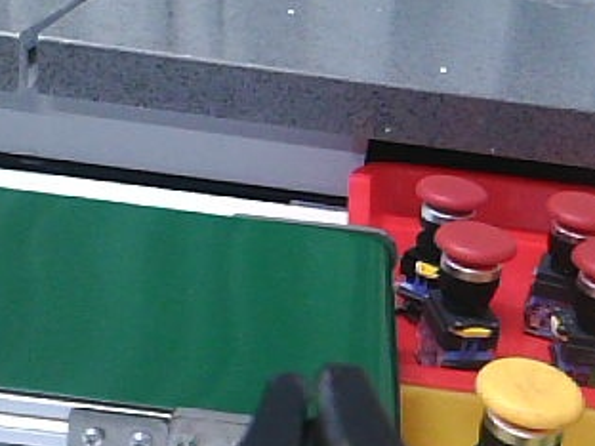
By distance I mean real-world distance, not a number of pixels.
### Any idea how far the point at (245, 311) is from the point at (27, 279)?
About 9 cm apart.

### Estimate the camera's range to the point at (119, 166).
Close to 64 cm.

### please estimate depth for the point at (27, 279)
It's about 38 cm away.

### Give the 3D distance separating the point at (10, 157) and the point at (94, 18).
Around 11 cm.

